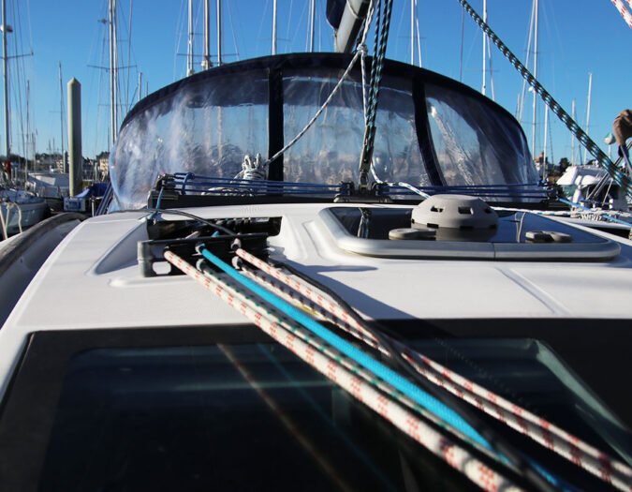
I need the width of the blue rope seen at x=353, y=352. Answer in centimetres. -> I'd put it at 1.1 cm.
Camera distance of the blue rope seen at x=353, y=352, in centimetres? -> It's roughly 121.0 cm from the lens.
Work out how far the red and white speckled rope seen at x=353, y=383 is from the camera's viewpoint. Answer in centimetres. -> That's 116.2 cm.
